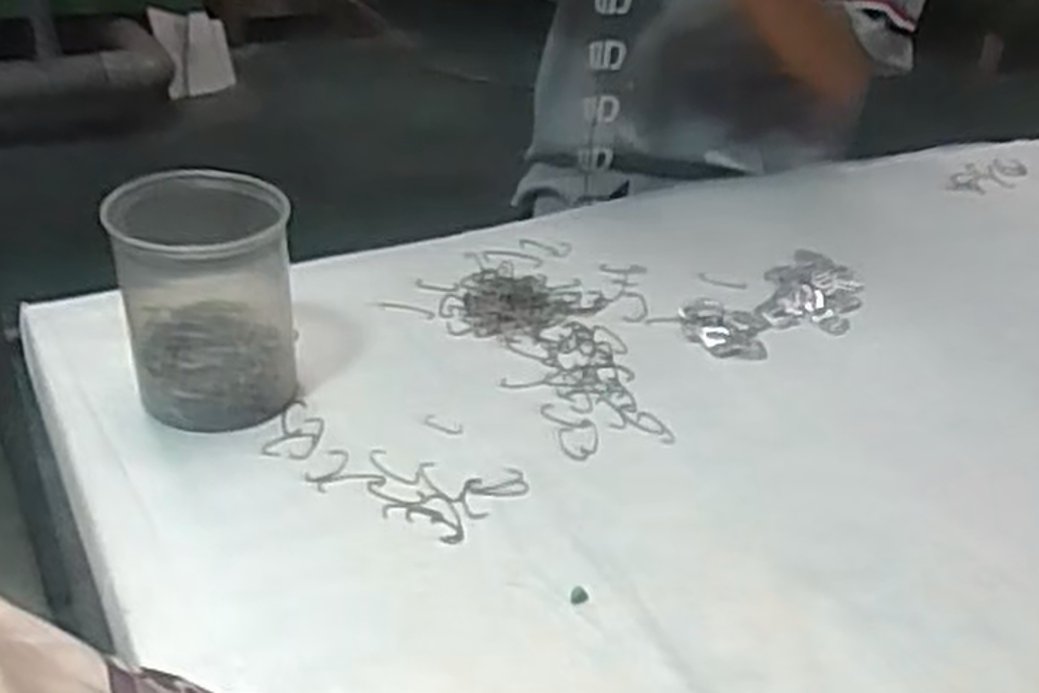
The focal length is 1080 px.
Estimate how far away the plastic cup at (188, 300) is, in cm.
69.3
